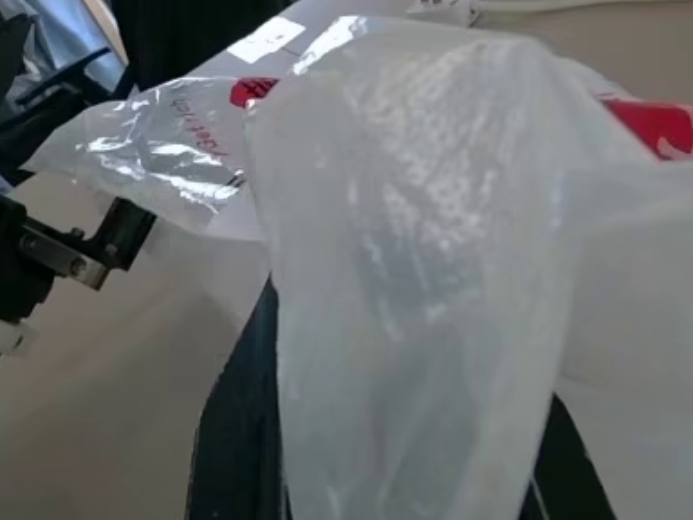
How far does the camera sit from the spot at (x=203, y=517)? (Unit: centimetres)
roughly 6.3 cm
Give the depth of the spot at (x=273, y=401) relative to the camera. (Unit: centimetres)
roughly 6.8 cm
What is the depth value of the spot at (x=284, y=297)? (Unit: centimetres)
roughly 7.0 cm
